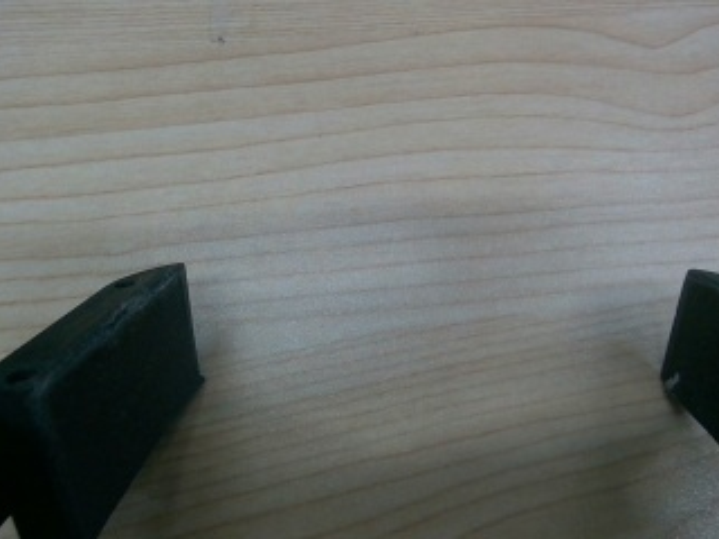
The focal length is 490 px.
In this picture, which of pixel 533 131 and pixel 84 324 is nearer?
pixel 84 324

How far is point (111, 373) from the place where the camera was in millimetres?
66

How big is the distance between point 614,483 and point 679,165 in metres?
0.08

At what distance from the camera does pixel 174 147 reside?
0.12 metres

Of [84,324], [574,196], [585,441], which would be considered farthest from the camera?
[574,196]

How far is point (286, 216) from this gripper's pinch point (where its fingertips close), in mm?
38

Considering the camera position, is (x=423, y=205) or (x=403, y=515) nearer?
(x=403, y=515)

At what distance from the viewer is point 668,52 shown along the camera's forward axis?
0.427 feet

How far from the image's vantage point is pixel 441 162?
117 millimetres

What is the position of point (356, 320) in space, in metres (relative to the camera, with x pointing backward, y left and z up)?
(-0.102, 0.001, -0.011)

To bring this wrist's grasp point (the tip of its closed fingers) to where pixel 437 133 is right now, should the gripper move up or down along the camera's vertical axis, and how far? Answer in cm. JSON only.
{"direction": "up", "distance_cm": 4.1}

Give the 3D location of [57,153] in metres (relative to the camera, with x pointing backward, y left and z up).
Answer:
(-0.122, 0.074, 0.028)

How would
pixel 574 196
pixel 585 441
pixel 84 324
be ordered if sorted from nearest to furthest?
pixel 84 324, pixel 585 441, pixel 574 196

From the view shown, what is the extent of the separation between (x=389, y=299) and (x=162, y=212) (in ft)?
0.18

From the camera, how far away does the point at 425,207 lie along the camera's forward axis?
0.369ft

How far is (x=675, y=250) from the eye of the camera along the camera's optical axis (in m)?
0.11

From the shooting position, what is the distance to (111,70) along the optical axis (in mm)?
132

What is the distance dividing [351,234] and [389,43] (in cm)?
6.1

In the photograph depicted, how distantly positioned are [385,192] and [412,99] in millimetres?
29

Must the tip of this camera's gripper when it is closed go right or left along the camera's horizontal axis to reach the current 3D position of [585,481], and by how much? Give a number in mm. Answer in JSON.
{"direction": "right", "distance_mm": 26}

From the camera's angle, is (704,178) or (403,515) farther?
(704,178)

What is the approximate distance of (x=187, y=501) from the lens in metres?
0.09

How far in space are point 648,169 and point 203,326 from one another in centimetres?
11.0

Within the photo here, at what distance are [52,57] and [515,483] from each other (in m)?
0.15

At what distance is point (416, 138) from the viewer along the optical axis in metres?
0.12

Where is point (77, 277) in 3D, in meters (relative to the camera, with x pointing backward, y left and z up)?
(-0.108, 0.061, -0.002)

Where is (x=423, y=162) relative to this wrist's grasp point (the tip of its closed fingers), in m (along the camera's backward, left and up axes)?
(-0.006, 0.000, 0.032)
